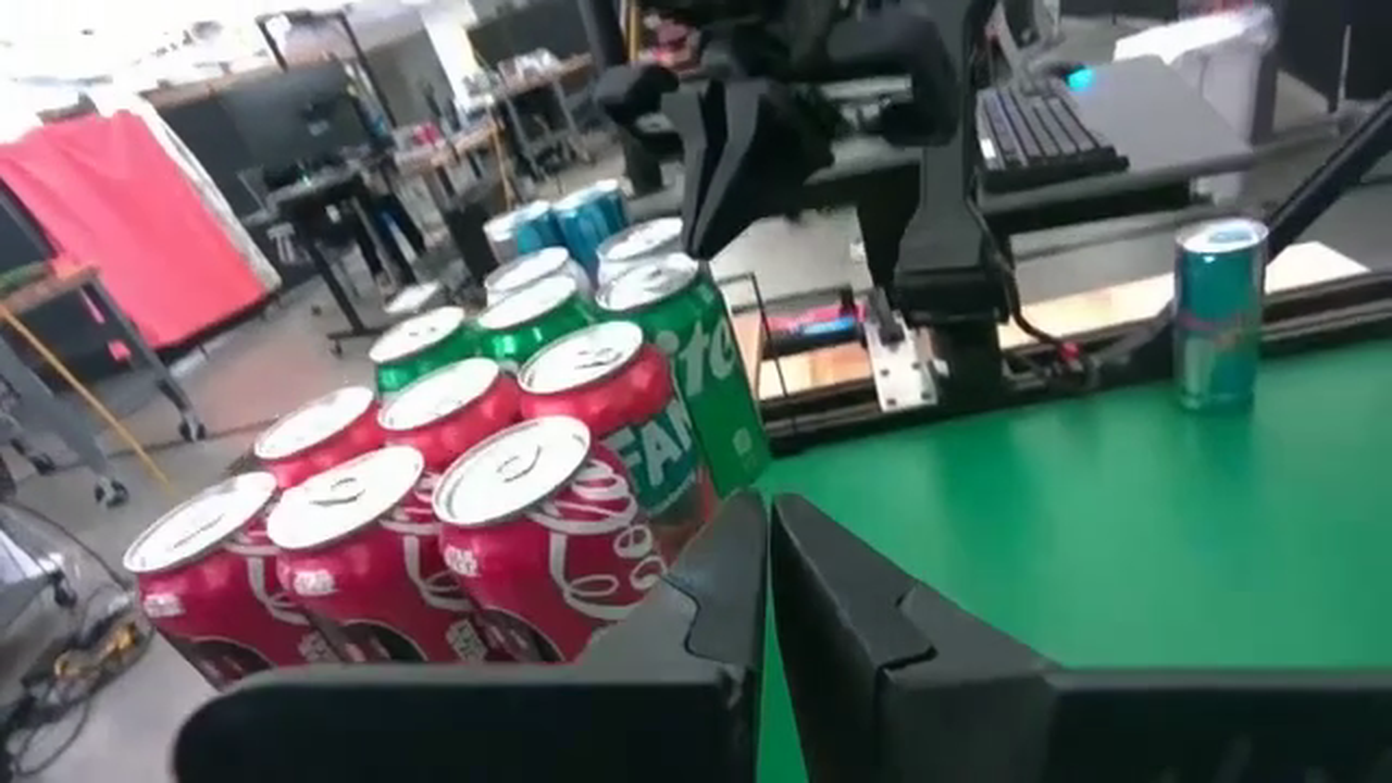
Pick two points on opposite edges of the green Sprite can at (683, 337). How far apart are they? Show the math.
True size: about 12.9 cm
Endpoints: (638, 265), (765, 465)
Size in pixels = sqrt((765 - 638)^2 + (465 - 265)^2) = 237 px
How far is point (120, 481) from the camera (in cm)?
342.8
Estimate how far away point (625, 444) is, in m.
0.268
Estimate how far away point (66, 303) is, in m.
3.456
